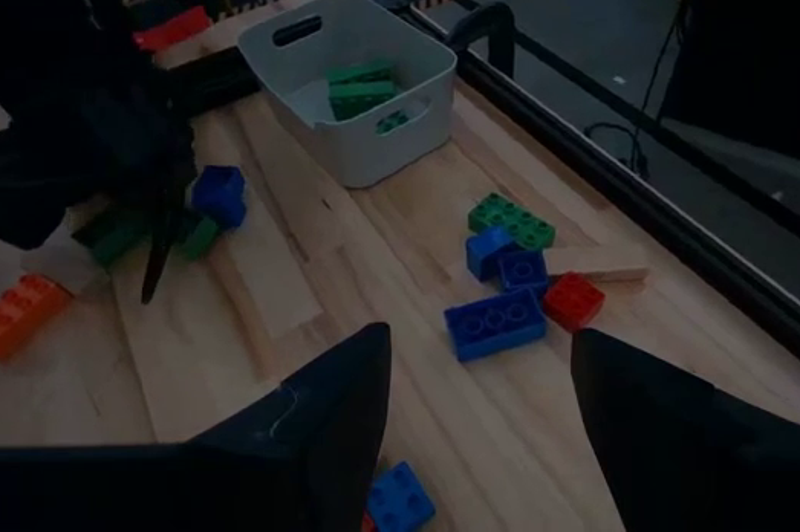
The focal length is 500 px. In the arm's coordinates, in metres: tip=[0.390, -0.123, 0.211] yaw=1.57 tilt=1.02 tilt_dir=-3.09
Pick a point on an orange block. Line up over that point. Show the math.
Orange block: pixel (35, 300)
Going straight down, the gripper lands at: (495, 527)
Error right in the picture ≈ -0.340 m
Error up in the picture ≈ 0.155 m
Picture right, in the arm's axes = (cos(yaw), sin(yaw)) = (cos(1.57), sin(1.57)) = (0.001, 1.000)
Picture up, in the arm's axes = (-sin(yaw), cos(yaw)) = (-1.000, 0.001)
Move = error right × picture right + error up × picture up = -0.340 × (0.001, 1.000) + 0.155 × (-1.000, 0.001) = (-0.155, -0.340) m
Goal = tip + move = (0.390, -0.123) + (-0.155, -0.340) = (0.235, -0.463) m
Distance to move = √((-0.155)² + (-0.340)²) = 0.374 m
Lined up before the move (within 0.02 m)? 0.374 ≥ 0.02, so no
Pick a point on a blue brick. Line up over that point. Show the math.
Blue brick: pixel (494, 324)
Going straight down, the gripper lands at: (495, 527)
Error right in the picture ≈ 0.008 m
Error up in the picture ≈ 0.123 m
Picture right, in the arm's axes = (cos(yaw), sin(yaw)) = (cos(1.57), sin(1.57)) = (0.001, 1.000)
Picture up, in the arm's axes = (-sin(yaw), cos(yaw)) = (-1.000, 0.001)
Move = error right × picture right + error up × picture up = 0.008 × (0.001, 1.000) + 0.123 × (-1.000, 0.001) = (-0.123, 0.008) m
Goal = tip + move = (0.390, -0.123) + (-0.123, 0.008) = (0.267, -0.115) m
Distance to move = √((-0.123)² + 0.008²) = 0.123 m
Lined up before the move (within 0.02 m)? 0.123 ≥ 0.02, so no
